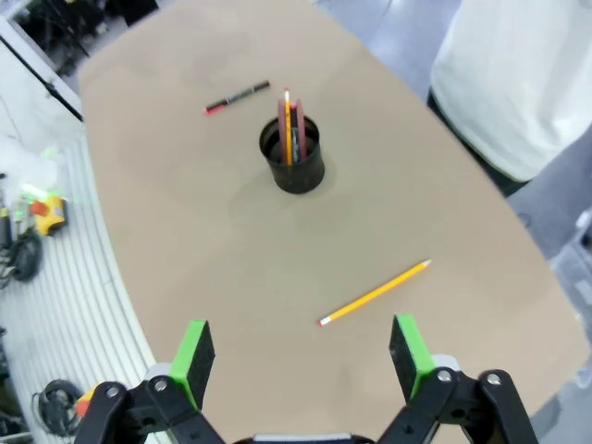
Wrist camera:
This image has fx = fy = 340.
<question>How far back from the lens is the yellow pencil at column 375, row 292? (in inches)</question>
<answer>18 inches or so.</answer>
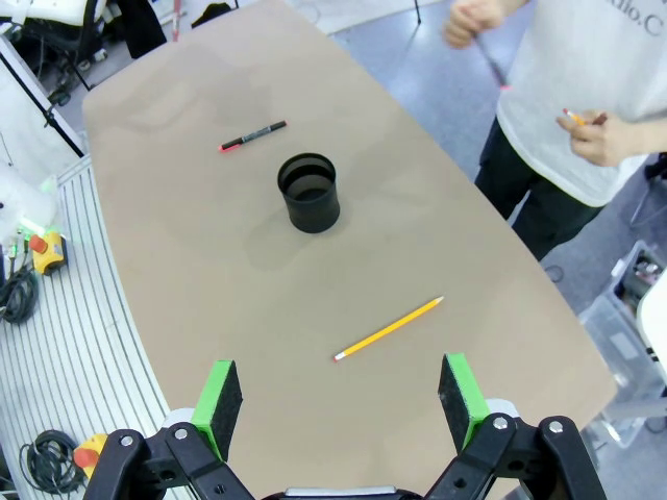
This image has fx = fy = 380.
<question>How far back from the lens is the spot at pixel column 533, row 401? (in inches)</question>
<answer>18 inches or so.</answer>
